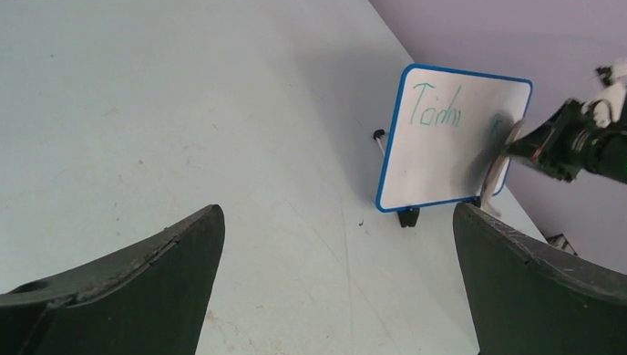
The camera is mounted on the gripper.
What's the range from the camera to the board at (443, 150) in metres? approximately 0.575 meters
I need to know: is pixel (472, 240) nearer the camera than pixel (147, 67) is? yes
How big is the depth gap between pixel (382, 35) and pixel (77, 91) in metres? approximately 0.329 meters
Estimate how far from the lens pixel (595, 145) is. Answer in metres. approximately 0.436 meters
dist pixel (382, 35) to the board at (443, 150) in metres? approximately 0.340 meters
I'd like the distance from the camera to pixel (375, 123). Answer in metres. approximately 0.665 meters
